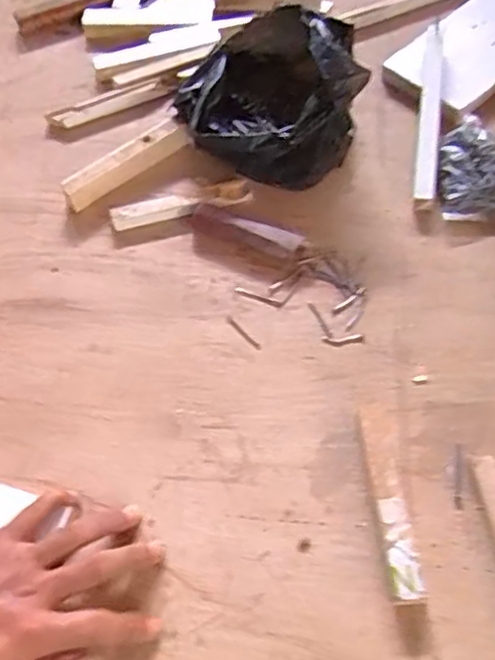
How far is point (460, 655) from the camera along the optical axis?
42.7cm

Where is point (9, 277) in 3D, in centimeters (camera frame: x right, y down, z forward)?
(-22.0, -4.8, 58.7)

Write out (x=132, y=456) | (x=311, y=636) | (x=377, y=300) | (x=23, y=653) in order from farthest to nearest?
1. (x=377, y=300)
2. (x=132, y=456)
3. (x=311, y=636)
4. (x=23, y=653)

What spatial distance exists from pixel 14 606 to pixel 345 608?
0.22 metres

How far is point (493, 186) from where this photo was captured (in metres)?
0.58

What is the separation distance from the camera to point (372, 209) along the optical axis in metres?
0.60

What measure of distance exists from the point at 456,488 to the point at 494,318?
148 millimetres

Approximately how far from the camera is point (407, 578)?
0.43 m

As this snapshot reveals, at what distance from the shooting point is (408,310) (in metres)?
0.55

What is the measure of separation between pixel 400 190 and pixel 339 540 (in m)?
0.32

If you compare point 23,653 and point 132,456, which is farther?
point 132,456

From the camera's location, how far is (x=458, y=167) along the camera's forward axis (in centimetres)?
58.8

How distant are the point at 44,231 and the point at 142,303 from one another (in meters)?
0.13

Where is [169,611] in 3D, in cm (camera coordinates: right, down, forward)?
(-5.4, 19.6, 44.8)

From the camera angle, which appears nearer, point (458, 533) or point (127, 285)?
point (458, 533)

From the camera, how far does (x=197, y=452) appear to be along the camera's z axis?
1.654ft

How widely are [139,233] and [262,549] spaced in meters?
0.30

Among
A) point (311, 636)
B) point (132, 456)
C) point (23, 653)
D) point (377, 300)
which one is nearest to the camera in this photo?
point (23, 653)

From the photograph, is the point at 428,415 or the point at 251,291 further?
the point at 251,291

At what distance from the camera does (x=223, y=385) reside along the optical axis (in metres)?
0.53

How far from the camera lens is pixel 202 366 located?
53.6cm

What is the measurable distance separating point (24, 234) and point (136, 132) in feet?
0.50

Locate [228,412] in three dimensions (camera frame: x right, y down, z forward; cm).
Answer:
(-1.5, 6.6, 51.5)
